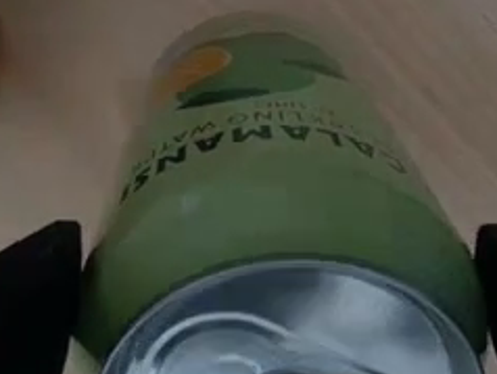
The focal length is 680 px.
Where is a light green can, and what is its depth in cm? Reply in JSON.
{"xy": [272, 184], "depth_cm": 9.4}
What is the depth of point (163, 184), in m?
0.10
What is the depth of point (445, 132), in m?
0.21
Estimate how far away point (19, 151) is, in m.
0.23
